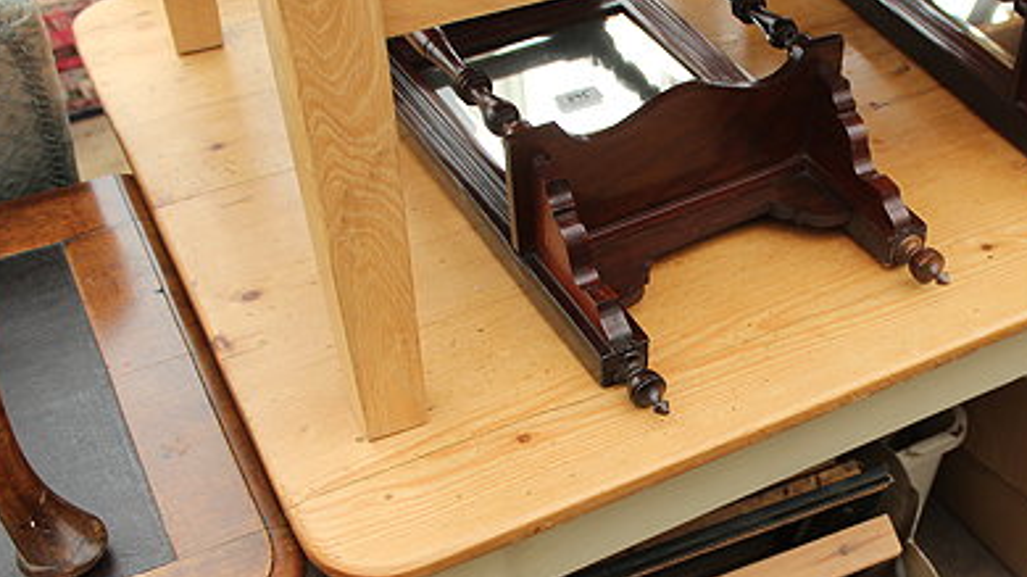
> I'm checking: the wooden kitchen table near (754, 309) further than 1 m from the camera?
yep
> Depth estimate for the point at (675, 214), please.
1.95 m
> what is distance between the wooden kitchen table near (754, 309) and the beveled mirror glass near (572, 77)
0.33 m
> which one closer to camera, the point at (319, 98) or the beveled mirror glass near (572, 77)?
the point at (319, 98)
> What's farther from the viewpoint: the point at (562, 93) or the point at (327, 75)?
the point at (562, 93)
